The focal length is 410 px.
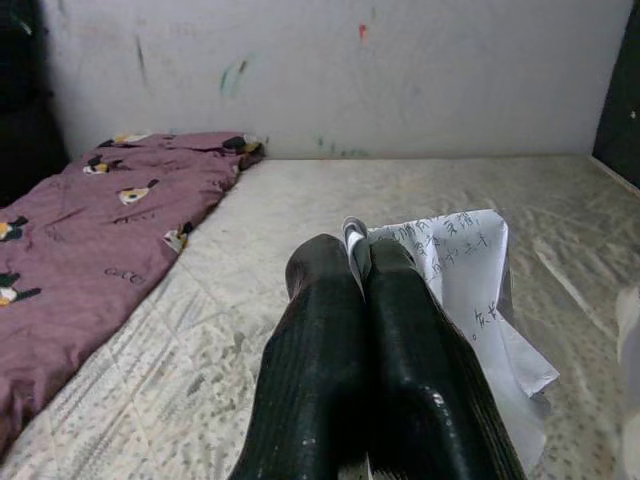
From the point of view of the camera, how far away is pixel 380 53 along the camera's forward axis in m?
1.186

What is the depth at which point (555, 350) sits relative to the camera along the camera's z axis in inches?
23.36

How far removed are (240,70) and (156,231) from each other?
629 millimetres

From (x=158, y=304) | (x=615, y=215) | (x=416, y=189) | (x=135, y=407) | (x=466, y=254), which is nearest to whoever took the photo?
(x=466, y=254)

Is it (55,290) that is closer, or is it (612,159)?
(55,290)

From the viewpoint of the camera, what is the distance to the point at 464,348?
65 mm

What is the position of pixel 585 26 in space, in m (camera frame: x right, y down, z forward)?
(0.697, -0.552, 1.061)

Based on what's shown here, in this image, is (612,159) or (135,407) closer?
(135,407)

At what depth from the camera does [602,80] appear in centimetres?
111.4

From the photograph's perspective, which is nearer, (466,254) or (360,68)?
(466,254)

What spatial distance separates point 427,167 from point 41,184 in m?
1.161

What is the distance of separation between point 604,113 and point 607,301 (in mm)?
715

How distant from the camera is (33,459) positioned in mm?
499

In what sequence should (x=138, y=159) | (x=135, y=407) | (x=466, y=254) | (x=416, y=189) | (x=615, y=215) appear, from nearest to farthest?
1. (x=466, y=254)
2. (x=135, y=407)
3. (x=615, y=215)
4. (x=416, y=189)
5. (x=138, y=159)

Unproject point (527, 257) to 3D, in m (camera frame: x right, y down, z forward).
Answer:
(0.408, 0.039, 0.794)

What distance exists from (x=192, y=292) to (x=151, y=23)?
0.943m

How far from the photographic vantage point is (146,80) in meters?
1.333

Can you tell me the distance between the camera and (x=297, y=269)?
87 mm

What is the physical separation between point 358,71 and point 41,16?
101.4 cm

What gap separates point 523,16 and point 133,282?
45.79 inches

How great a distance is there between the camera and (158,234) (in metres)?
0.912

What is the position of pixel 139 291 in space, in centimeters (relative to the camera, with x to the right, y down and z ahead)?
(-33.5, 10.1, 76.1)

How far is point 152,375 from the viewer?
23.55 inches
